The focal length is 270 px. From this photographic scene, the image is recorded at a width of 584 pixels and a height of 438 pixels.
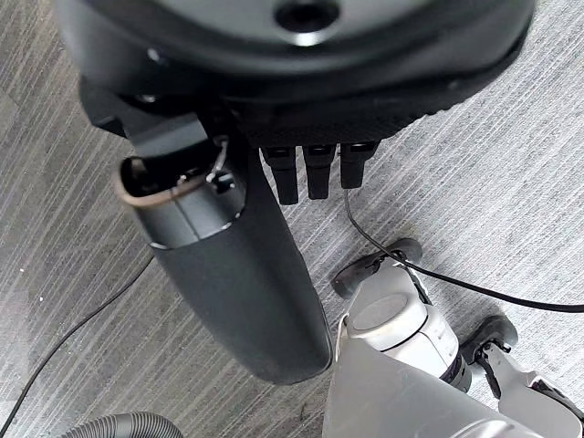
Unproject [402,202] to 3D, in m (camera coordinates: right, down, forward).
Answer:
(0.233, -0.054, 0.582)

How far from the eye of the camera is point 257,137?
7.1 centimetres

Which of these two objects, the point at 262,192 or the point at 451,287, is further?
the point at 451,287

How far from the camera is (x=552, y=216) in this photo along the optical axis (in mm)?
532

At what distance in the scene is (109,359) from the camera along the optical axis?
0.777 metres

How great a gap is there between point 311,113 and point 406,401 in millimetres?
190

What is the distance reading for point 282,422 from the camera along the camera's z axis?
0.666 m

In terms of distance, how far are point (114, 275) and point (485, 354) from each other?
2.966ft

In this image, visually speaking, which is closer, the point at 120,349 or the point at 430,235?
the point at 430,235

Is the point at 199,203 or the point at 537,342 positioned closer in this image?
the point at 199,203

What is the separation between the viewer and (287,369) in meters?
0.098

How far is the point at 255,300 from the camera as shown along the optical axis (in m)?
0.078

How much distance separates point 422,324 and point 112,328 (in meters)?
0.822

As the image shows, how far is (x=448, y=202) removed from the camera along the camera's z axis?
1.848ft

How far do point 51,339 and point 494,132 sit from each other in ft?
4.160

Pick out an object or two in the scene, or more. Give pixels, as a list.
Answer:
- grey carpet floor (83, 301)

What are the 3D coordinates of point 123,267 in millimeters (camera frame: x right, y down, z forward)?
(-459, 109, 754)

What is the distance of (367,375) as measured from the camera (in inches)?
8.64
